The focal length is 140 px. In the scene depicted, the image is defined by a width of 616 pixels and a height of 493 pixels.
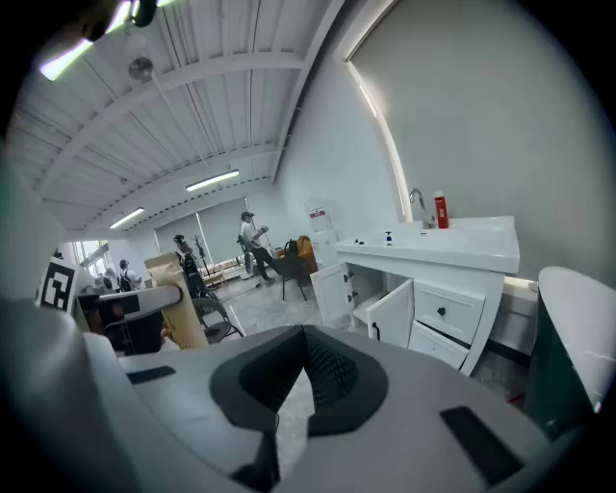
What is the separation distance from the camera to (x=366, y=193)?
1264mm

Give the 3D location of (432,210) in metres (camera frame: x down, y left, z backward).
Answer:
(-0.306, -0.940, -0.866)

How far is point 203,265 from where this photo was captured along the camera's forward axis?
152.41 inches

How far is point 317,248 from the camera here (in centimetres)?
200.5

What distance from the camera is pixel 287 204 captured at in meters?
3.851

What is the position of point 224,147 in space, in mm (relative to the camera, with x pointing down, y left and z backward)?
(-2016, 1587, -2268)

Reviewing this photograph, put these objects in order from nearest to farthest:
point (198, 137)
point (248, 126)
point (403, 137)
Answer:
point (403, 137) < point (198, 137) < point (248, 126)

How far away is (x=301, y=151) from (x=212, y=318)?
3.182 meters

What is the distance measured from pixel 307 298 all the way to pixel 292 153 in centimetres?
266.1

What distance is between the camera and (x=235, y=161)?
2.658m

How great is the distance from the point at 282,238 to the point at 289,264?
2531mm

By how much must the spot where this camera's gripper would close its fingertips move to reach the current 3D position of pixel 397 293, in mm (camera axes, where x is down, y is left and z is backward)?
(113, -371, -407)

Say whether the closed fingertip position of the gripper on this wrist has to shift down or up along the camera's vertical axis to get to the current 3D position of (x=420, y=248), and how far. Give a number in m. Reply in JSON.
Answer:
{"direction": "up", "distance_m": 0.063}

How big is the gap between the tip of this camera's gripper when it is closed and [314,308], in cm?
174.1

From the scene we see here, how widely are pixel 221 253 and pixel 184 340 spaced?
4.539 m

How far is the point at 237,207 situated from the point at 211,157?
1.787 m

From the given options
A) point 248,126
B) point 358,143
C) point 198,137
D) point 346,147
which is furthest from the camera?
point 248,126

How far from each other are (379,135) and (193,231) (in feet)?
15.858

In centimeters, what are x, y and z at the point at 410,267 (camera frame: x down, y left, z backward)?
(6.7, -44.4, -54.4)

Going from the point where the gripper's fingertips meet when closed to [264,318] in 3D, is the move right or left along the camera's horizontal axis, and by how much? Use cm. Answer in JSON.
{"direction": "left", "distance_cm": 55.0}

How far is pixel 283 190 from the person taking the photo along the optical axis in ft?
12.427

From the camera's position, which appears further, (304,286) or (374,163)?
(304,286)

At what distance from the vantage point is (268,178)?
4.123 m

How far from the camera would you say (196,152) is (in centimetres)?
204.7

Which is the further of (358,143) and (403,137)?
(358,143)

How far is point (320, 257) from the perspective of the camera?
1.987 meters

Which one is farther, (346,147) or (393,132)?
(346,147)
